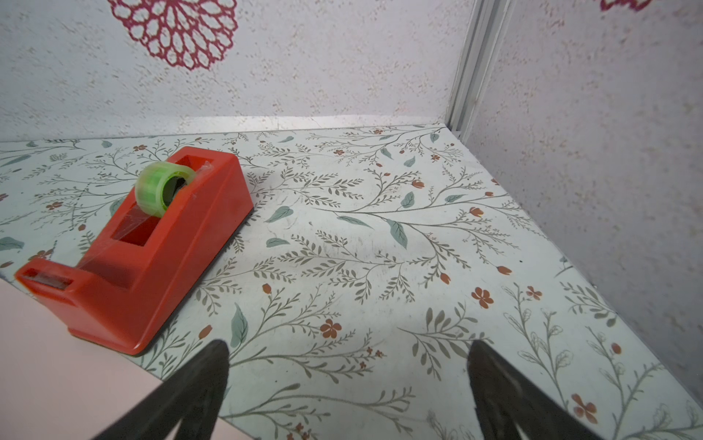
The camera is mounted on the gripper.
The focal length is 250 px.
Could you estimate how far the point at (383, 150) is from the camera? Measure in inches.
14.8 in
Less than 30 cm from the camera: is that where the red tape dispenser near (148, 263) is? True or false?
true
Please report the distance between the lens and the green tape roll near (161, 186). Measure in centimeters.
18.3 cm
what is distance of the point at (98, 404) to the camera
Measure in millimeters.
151 mm
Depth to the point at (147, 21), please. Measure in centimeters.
34.9 cm
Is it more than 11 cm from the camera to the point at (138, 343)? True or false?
true
